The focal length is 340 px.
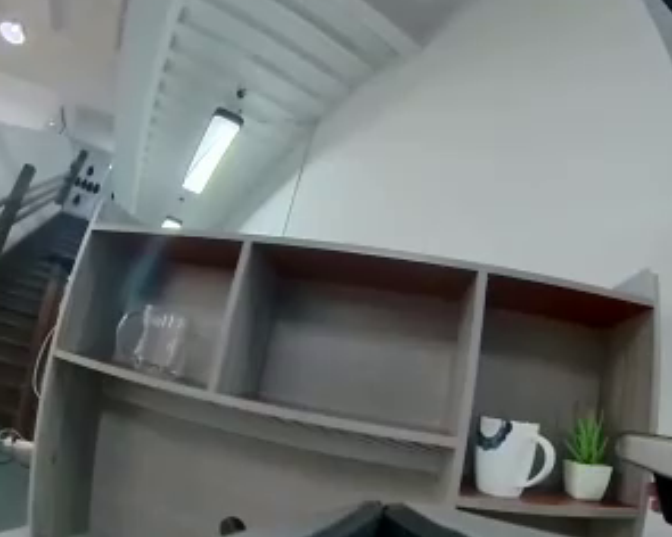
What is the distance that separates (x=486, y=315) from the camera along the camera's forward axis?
499mm

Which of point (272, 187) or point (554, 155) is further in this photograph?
point (272, 187)

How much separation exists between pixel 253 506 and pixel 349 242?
107.5cm

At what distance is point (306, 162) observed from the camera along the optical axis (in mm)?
2301

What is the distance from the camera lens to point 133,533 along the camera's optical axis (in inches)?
18.50

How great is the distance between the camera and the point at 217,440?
0.509 metres

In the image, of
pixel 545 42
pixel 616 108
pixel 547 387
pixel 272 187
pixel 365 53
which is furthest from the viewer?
pixel 272 187

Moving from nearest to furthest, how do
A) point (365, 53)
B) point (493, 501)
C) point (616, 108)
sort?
point (493, 501) → point (616, 108) → point (365, 53)

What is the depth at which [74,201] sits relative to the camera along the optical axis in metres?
5.506

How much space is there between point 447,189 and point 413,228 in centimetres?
16.3

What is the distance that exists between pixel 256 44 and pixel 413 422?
222.5cm

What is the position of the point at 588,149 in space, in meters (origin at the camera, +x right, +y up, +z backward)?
(0.556, 0.296, -0.657)

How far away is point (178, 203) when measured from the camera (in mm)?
3878

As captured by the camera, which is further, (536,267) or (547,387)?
(536,267)

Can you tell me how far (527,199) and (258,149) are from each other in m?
2.470

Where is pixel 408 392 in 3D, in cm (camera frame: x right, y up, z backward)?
(10.9, -18.7, -48.7)

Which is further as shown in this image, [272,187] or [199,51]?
[272,187]

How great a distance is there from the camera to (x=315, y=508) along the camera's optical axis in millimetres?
447

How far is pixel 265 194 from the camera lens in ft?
9.505

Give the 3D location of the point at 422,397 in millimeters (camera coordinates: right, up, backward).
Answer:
(129, -193, -480)

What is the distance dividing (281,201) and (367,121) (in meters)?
0.939

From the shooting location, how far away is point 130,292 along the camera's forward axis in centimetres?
60.4

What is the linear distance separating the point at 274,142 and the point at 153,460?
2575 millimetres
